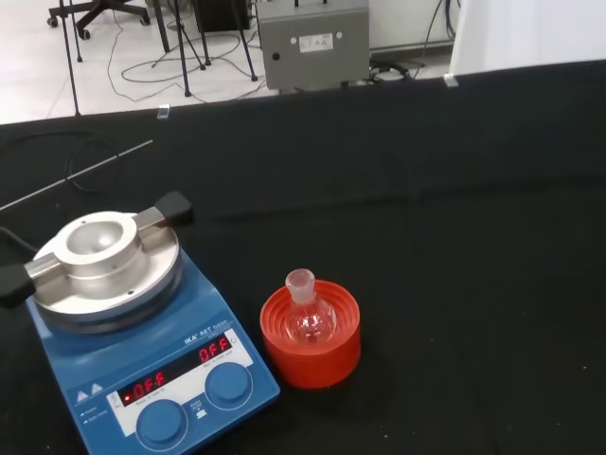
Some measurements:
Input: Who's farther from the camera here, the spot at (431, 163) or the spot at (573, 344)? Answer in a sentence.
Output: The spot at (431, 163) is farther.
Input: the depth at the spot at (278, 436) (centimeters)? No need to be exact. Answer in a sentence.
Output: Its depth is about 50 cm.
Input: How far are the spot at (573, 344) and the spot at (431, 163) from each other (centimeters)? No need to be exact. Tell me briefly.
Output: About 33 cm apart.
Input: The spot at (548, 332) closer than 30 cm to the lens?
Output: no
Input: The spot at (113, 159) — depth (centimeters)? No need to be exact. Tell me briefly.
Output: Looks like 88 cm.
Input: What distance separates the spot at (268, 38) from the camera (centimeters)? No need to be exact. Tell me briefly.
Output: Estimated at 227 cm.
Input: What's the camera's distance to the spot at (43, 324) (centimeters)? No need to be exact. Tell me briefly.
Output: Close to 55 cm.
